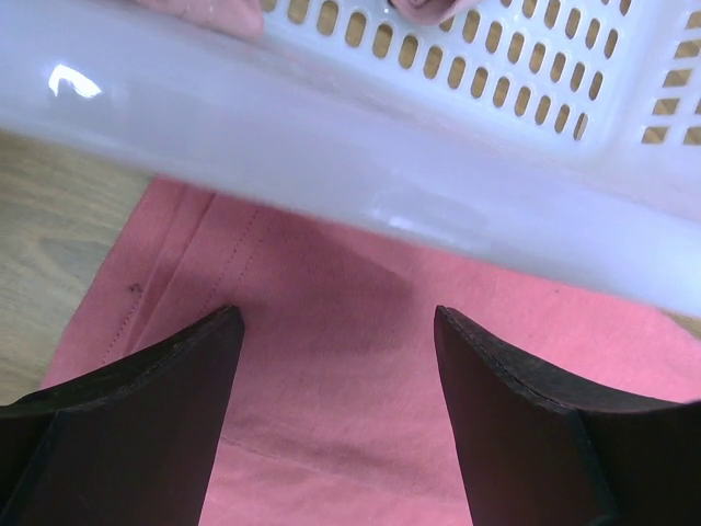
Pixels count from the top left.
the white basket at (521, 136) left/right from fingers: right: 6.9 centimetres
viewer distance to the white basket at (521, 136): 15.9 centimetres
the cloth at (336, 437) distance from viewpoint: 17.3 centimetres
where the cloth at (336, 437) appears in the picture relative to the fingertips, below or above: below
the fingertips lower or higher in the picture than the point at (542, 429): higher
